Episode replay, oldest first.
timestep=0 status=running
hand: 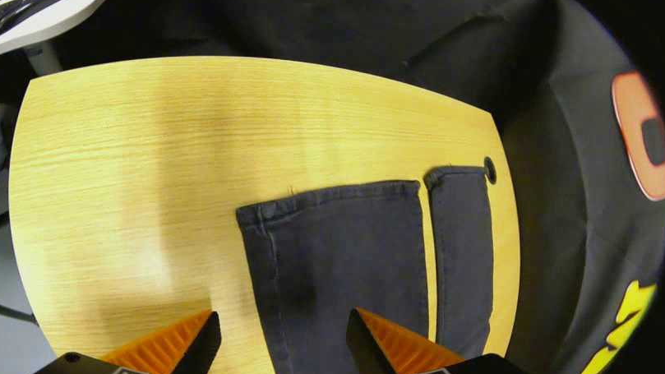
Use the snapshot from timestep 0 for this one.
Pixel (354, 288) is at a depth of 194 mm.
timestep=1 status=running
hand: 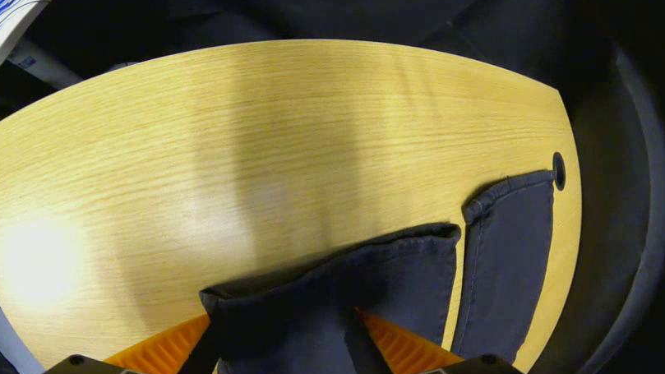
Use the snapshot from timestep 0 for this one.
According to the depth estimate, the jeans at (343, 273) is 191 mm from the camera.
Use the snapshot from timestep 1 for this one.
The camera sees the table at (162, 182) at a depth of 105 mm.
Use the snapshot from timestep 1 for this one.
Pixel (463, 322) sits 175 mm from the camera.
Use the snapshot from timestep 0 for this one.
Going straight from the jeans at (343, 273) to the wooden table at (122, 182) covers 171 mm.
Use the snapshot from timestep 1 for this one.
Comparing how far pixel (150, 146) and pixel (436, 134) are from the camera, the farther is pixel (436, 134).
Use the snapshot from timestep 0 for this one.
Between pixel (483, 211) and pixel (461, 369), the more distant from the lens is pixel (483, 211).
